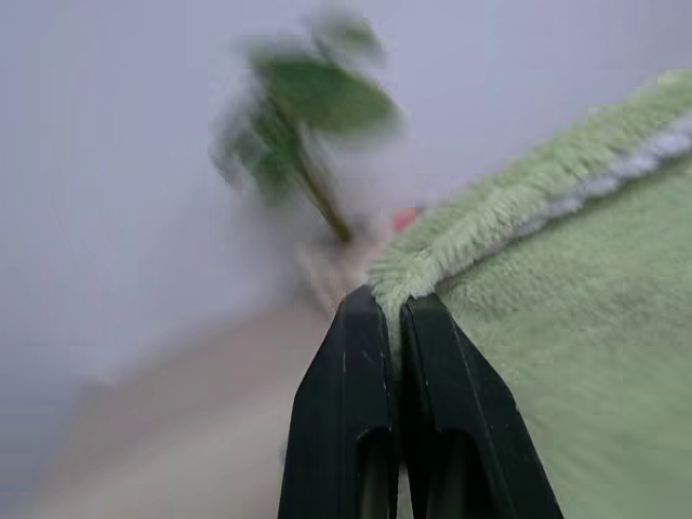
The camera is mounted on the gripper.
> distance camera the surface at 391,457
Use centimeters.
6.3 cm
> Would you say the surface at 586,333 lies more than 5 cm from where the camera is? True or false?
True
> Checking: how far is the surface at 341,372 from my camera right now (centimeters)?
6.7 cm
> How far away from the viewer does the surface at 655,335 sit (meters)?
0.096 m
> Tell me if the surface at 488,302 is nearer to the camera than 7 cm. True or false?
False
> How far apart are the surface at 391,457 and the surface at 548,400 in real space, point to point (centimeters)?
4.9 cm
